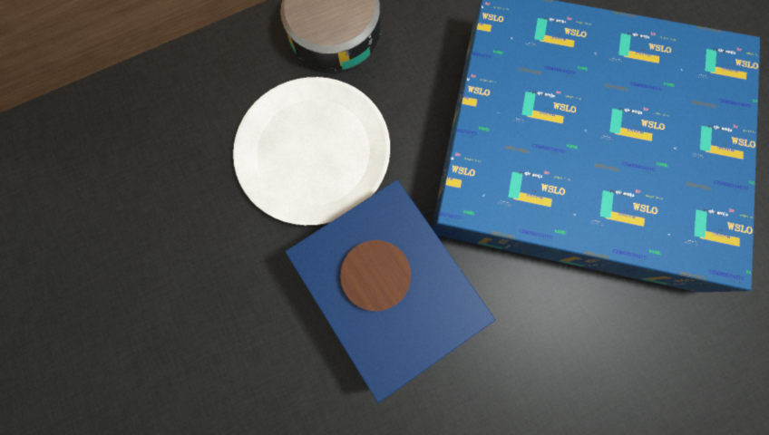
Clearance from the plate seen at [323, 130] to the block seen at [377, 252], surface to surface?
approx. 0.7 cm

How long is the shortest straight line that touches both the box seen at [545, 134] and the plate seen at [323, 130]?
approx. 4.7 cm

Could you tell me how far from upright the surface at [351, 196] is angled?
approx. 68°

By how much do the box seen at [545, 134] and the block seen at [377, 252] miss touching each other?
approx. 0.5 cm

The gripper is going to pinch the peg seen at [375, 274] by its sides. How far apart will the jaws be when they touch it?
approx. 4.8 cm

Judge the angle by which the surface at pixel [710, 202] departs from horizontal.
approx. 0°

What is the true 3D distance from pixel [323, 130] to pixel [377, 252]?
approx. 13.5 cm

